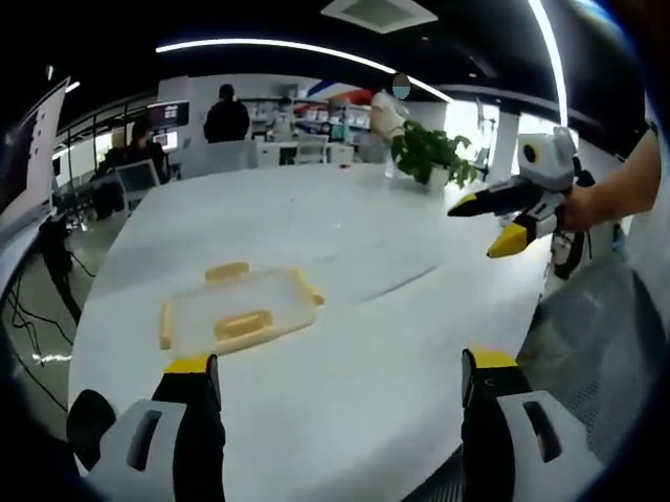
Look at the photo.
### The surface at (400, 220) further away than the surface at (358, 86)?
No

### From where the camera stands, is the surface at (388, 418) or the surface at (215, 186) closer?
The surface at (388, 418)

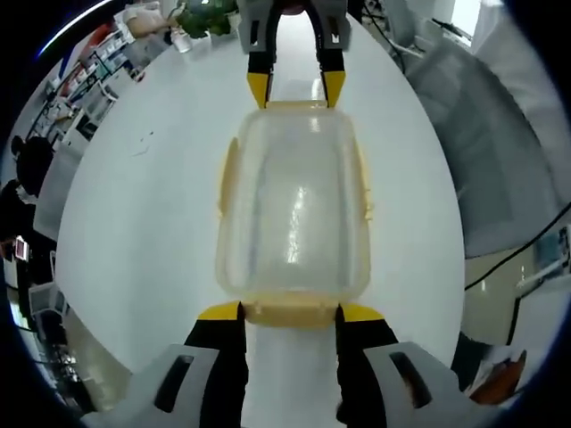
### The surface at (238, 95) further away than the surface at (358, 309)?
Yes

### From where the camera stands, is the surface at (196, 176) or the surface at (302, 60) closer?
The surface at (196, 176)

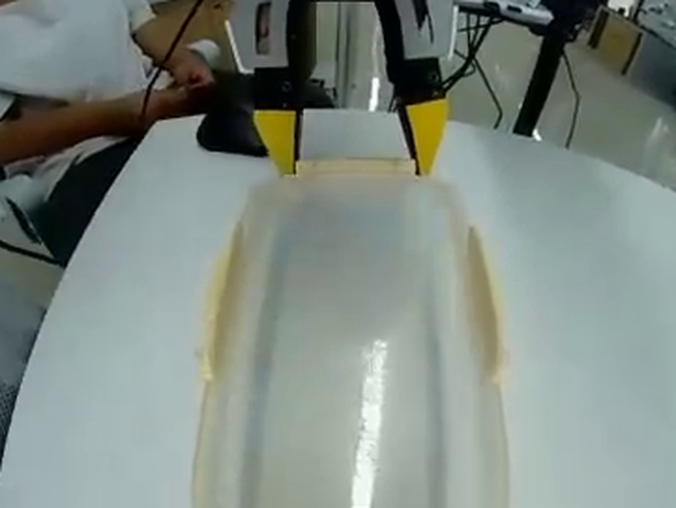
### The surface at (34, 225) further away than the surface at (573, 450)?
Yes

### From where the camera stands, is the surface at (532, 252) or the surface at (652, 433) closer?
The surface at (652, 433)

